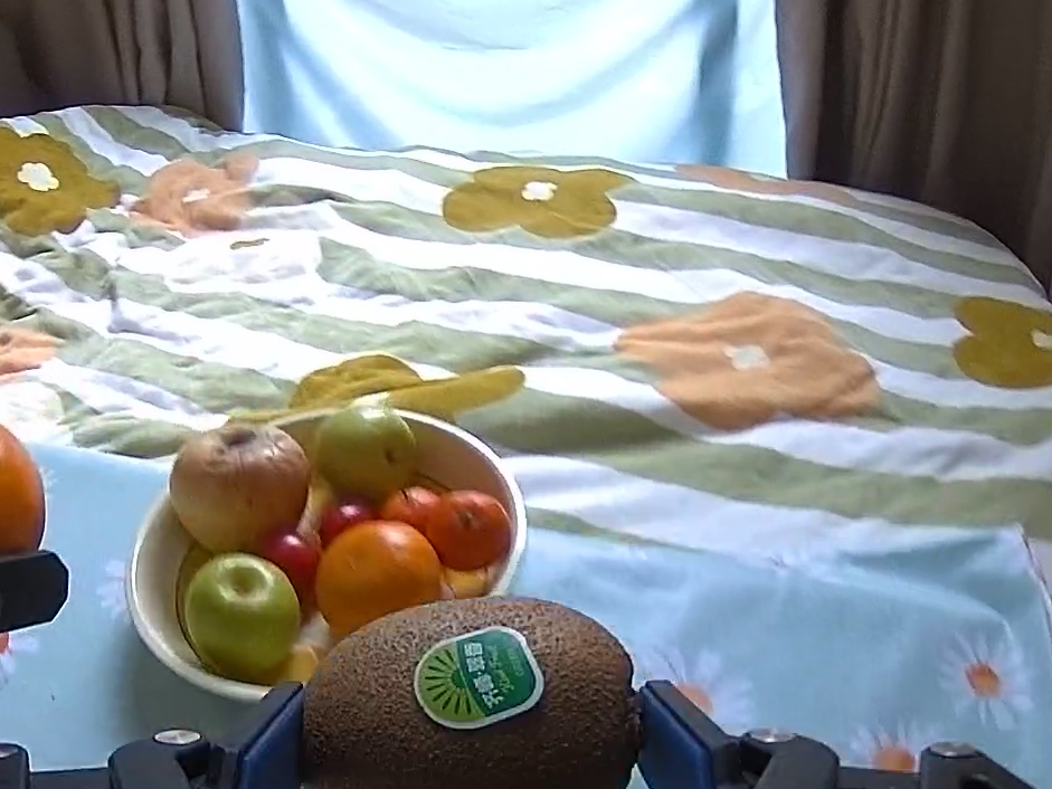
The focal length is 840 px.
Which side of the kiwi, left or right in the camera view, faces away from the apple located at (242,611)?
right
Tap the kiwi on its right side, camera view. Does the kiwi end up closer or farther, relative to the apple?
closer
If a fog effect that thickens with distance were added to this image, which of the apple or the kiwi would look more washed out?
the apple
